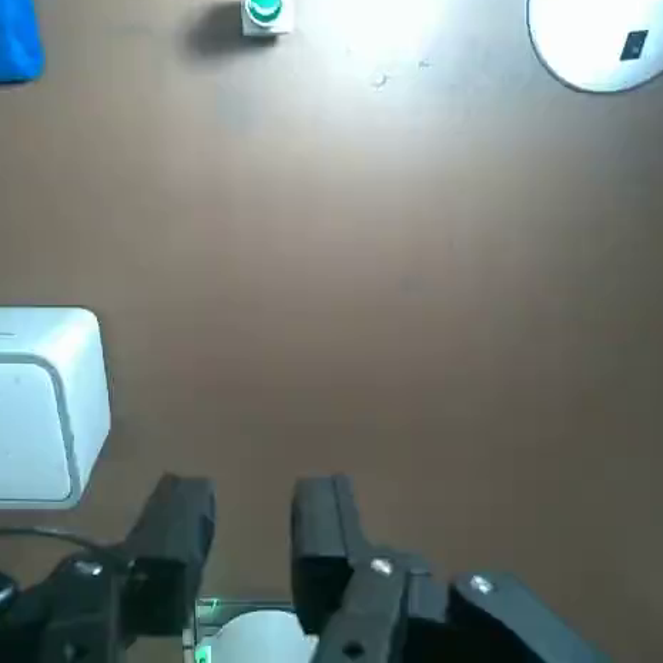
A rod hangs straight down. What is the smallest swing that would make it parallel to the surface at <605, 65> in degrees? 86
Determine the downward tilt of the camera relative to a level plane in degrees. 66
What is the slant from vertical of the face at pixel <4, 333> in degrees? 4
